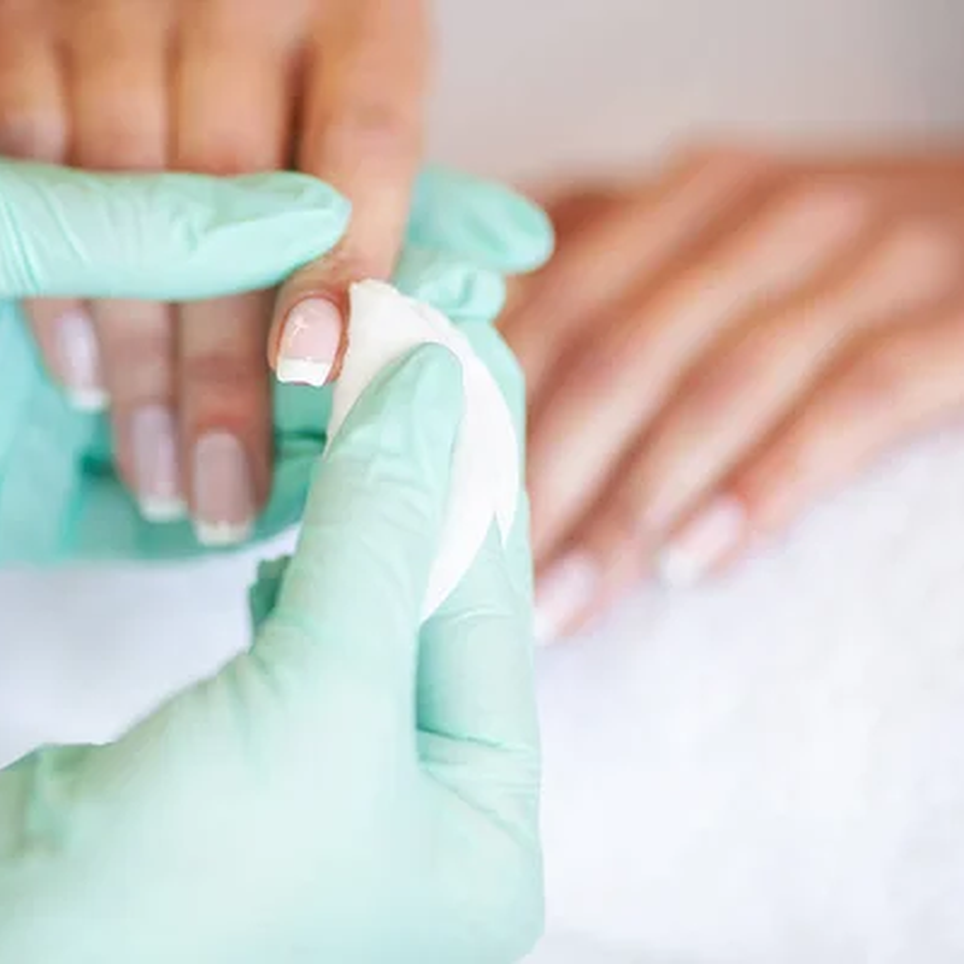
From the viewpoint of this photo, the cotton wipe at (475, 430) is 30.2 centimeters away.
